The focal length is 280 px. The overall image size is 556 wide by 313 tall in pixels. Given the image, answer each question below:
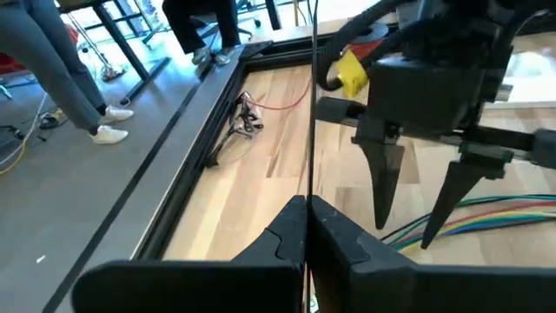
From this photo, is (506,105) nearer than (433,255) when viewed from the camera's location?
No

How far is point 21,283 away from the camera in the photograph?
151.0 cm

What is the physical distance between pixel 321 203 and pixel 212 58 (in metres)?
3.149

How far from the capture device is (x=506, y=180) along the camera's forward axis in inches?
10.74

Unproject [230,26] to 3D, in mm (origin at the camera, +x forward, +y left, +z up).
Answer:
(2667, 479, 1264)

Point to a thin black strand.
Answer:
[313,96]

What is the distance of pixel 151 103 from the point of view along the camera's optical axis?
8.682 feet

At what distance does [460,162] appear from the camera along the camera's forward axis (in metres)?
0.189

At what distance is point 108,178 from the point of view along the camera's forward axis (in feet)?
6.517

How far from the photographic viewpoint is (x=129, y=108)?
2697 mm

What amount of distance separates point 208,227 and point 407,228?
0.214m

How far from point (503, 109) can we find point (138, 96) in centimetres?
307.3

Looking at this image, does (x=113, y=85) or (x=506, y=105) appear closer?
(x=506, y=105)

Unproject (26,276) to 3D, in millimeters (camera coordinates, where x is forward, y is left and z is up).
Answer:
(1532, 1398, -646)

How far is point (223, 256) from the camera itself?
296 millimetres

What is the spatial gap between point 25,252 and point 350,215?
216.9 centimetres

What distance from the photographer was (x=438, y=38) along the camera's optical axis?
163mm

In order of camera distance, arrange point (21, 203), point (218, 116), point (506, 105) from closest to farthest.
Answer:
point (506, 105)
point (218, 116)
point (21, 203)
